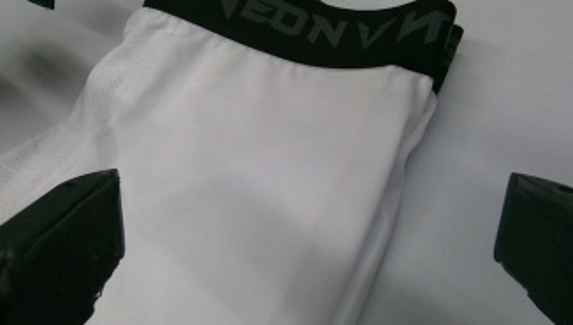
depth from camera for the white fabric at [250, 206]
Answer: The range from the camera to the white fabric at [250, 206] is 15.8 cm.
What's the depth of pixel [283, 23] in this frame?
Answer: The distance between the lens and pixel [283, 23] is 17.4 cm.
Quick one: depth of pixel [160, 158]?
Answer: Pixel [160, 158] appears at a camera distance of 18.3 cm.
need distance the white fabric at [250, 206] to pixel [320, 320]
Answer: Pixel [320, 320] lies at a distance from the white fabric at [250, 206] of about 5.2 cm.
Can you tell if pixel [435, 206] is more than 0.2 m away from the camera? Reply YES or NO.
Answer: NO.
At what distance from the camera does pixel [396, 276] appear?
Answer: Pixel [396, 276] appears at a camera distance of 13.2 cm.
